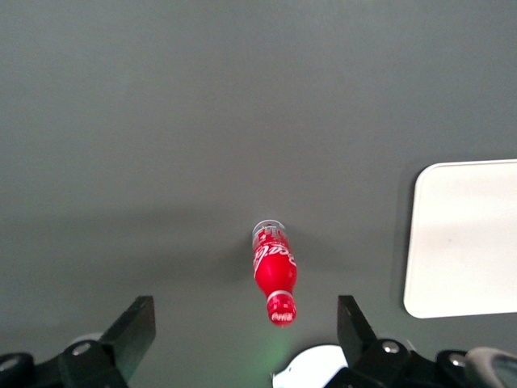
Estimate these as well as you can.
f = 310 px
The bottle lies to the gripper's right.
The range from the camera to the bottle is 0.335 m.
